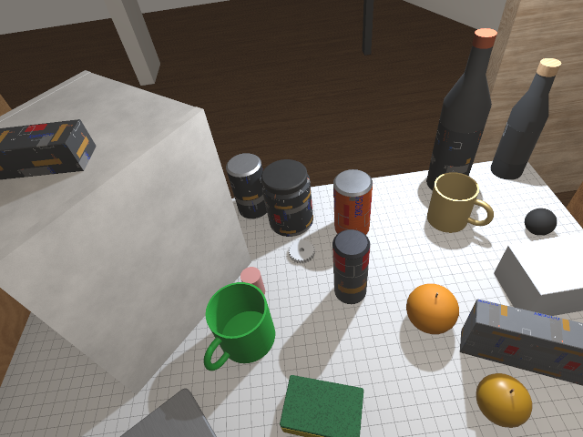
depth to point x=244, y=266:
68.3 centimeters
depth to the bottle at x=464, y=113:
62.3 centimeters
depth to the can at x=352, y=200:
62.7 centimeters
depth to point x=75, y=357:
61.0 centimeters
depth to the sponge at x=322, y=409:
49.1 centimeters
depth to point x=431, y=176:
75.6 centimeters
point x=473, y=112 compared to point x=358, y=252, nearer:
point x=358, y=252
